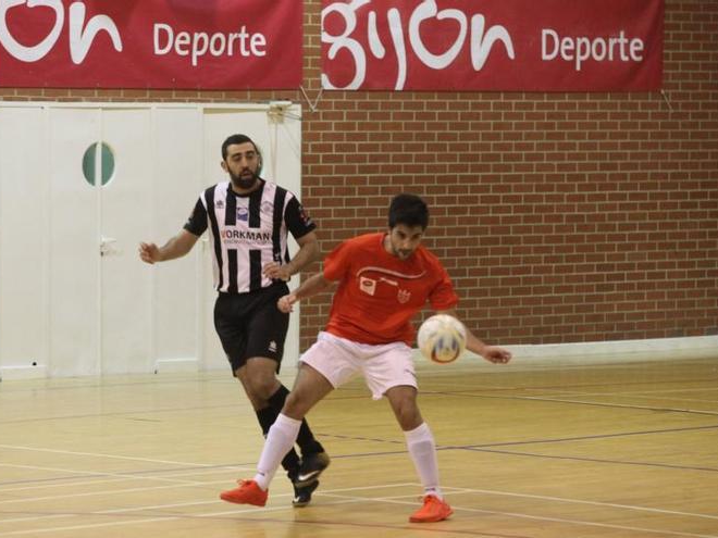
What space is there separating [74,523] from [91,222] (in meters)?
9.41

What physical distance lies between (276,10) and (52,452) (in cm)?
806

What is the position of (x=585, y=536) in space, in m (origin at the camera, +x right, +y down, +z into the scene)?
(1.15, 1.35, 8.52)

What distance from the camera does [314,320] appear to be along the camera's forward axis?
19.3 meters

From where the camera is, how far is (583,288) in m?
21.2

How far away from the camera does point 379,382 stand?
9.23 m

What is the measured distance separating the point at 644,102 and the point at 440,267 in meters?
12.6

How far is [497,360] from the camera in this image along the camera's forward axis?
351 inches

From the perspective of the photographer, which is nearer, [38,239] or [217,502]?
[217,502]

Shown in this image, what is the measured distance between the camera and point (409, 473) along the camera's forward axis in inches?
430

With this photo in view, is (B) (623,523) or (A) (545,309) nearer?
(B) (623,523)

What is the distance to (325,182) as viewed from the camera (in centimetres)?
1925

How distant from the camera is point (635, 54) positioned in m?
21.2

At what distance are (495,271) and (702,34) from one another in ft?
14.0

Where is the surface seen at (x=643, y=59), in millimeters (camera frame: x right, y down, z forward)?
(3587, -2648, 21279)

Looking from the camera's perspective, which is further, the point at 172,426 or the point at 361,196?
the point at 361,196

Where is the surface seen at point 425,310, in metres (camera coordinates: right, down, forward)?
(0.80, 0.49, 20.11)

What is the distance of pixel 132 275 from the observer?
18.3m

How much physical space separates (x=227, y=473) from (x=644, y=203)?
38.4ft

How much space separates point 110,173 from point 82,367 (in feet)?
6.99

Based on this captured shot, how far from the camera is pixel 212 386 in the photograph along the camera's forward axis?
1711 centimetres

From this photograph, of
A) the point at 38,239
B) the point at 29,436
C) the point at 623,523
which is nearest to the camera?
the point at 623,523

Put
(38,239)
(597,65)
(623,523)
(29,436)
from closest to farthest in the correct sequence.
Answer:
(623,523) → (29,436) → (38,239) → (597,65)
